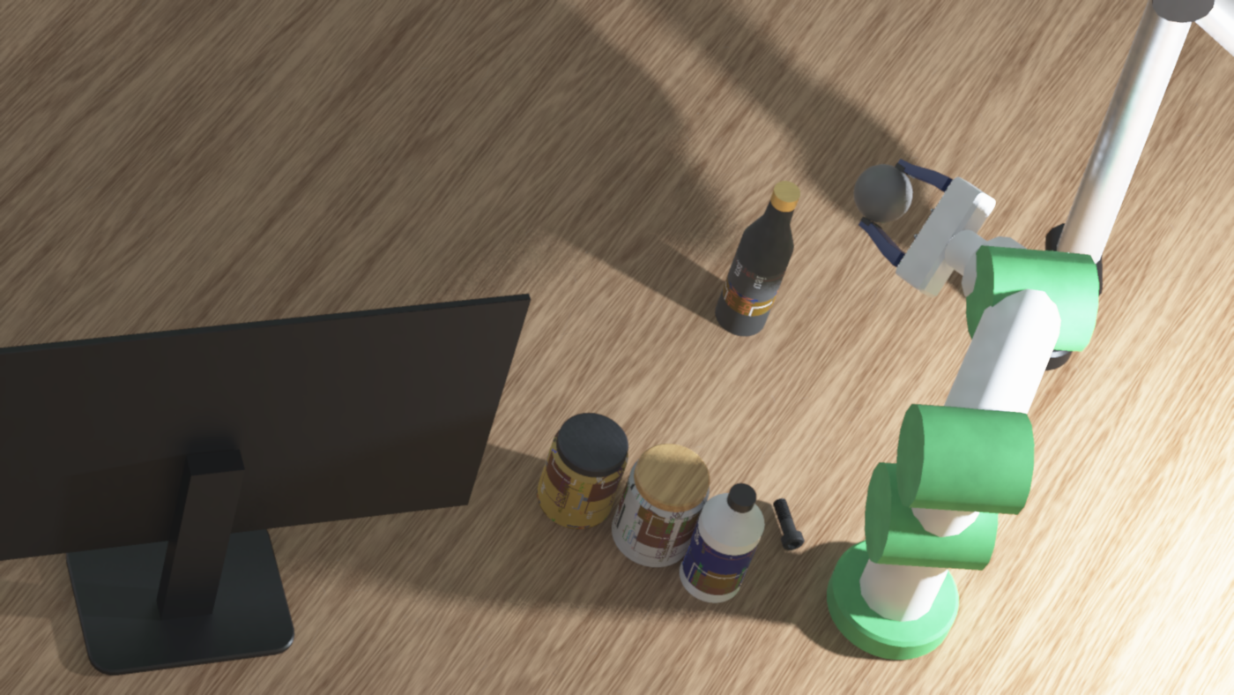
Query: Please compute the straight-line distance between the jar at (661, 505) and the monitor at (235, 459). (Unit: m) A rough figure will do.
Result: About 0.5 m apart.
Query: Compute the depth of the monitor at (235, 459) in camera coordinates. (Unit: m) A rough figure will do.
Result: Approximately 4.1 m.
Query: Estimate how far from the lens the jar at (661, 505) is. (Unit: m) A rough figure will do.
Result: 4.4 m.
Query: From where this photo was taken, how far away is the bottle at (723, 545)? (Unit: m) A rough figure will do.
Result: It's roughly 4.4 m from the lens.
